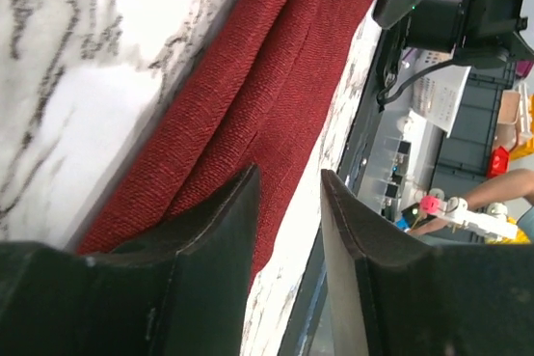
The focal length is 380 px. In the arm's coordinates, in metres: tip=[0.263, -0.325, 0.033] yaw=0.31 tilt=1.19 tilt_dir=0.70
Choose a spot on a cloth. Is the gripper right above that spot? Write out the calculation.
Cloth: pixel (253, 105)
Going straight down, the gripper lands at: (239, 165)
Offset right in the image ~ -0.007 m (measured in the arm's xy plane; from this camera angle, the point appears right of the landing spot)
Offset up in the image ~ 0.033 m
Image right, in the arm's axes = (cos(yaw), sin(yaw)) = (cos(0.31), sin(0.31)) = (0.952, 0.305)
Image up, in the arm's axes = (-sin(yaw), cos(yaw)) = (-0.305, 0.952)
Move = offset right * image right + offset up * image up = -0.007 * (0.952, 0.305) + 0.033 * (-0.305, 0.952) = (-0.017, 0.029) m
Target = tip + move = (0.263, -0.325) + (-0.017, 0.029) = (0.246, -0.296) m
Distance to move = sqrt((-0.017)**2 + 0.029**2) = 0.034 m
Lined up (within 0.02 m)? 0.034 >= 0.02, so no
